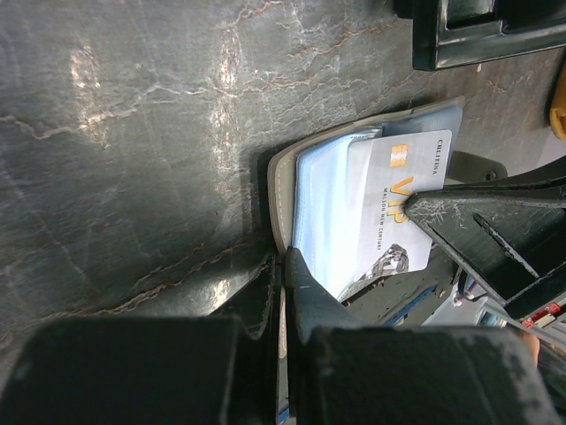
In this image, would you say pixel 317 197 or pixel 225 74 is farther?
pixel 317 197

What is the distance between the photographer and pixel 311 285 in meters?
0.102

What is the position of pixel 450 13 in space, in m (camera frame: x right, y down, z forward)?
(0.055, -0.067, 0.116)

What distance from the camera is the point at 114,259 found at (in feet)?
0.326

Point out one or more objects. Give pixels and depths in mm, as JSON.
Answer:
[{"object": "VIP card", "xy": [402, 199], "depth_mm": 183}]

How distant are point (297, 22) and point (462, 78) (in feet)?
0.545

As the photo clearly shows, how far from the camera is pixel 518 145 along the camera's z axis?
44.1 cm

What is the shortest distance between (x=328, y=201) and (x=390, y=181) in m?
0.042

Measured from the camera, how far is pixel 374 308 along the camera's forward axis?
26.9 centimetres

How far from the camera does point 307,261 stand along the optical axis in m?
0.153

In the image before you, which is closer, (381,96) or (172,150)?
(172,150)

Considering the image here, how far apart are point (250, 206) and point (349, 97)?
0.216ft

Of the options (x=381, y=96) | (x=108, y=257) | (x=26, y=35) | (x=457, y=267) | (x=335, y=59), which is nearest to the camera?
(x=26, y=35)

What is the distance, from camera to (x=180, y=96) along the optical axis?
96mm

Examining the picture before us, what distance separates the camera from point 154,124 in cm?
9.3

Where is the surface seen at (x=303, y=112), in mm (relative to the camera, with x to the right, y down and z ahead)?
(6, -39, 133)

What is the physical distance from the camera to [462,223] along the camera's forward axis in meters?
0.183

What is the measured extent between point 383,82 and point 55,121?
0.453 feet
